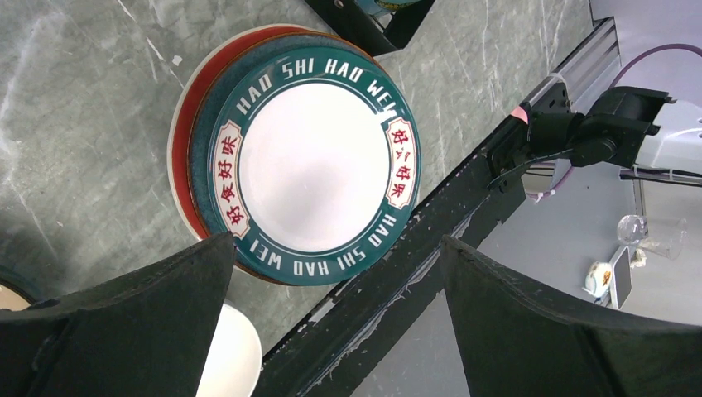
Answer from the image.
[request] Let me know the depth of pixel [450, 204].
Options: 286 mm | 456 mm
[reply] 456 mm
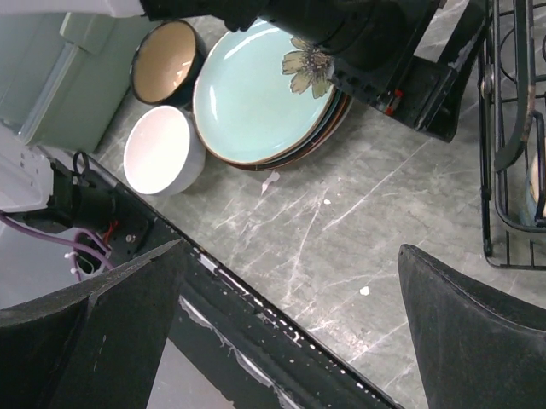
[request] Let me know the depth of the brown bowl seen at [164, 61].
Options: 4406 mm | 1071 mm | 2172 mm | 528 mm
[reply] 528 mm
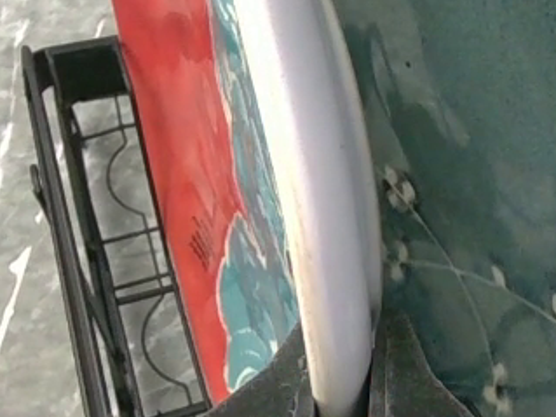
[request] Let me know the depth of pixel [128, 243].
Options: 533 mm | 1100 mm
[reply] 533 mm
